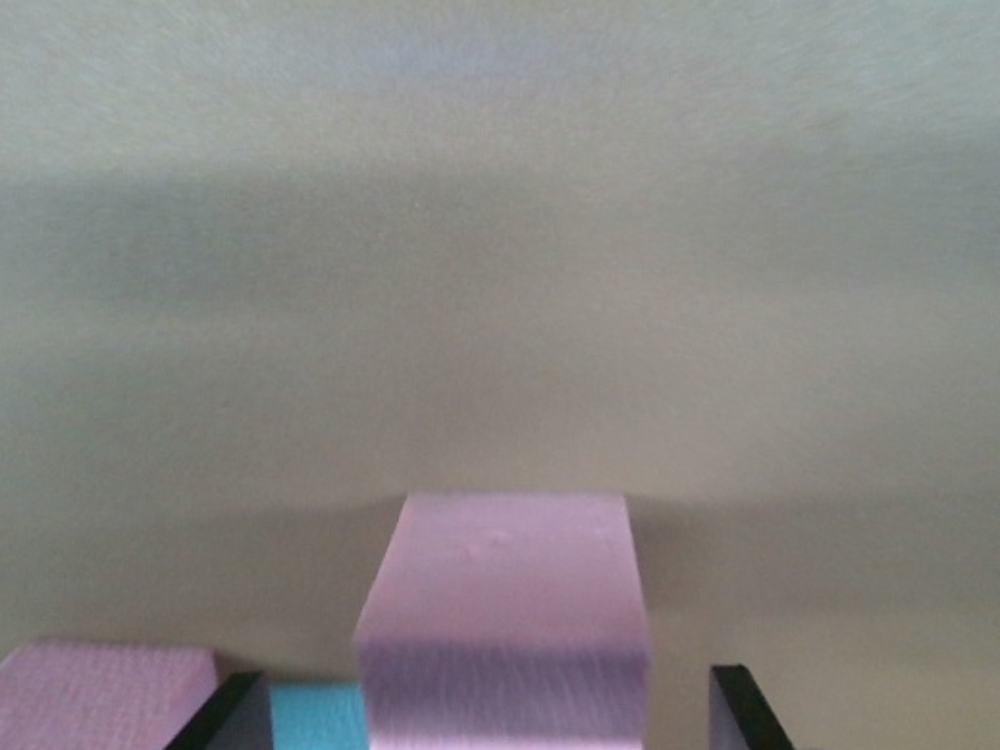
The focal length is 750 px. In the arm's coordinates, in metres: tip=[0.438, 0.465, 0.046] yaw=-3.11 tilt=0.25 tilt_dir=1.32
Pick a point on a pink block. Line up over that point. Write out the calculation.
Pink block: pixel (501, 664)
Going straight down, the gripper lands at: (493, 677)
Error right in the picture ≈ 0.003 m
Error up in the picture ≈ 0.014 m
Picture right, in the arm's axes = (cos(yaw), sin(yaw)) = (cos(-3.11), sin(-3.11)) = (-1.000, -0.032)
Picture up, in the arm's axes = (-sin(yaw), cos(yaw)) = (0.032, -1.000)
Move = error right * picture right + error up * picture up = 0.003 * (-1.000, -0.032) + 0.014 * (0.032, -1.000) = (-0.003, -0.014) m
Goal = tip + move = (0.438, 0.465) + (-0.003, -0.014) = (0.435, 0.451) m
Length of the move = sqrt((-0.003)^2 + (-0.014)^2) = 0.014 m
Lined up already (within 0.02 m)? 0.014 < 0.02, so yes
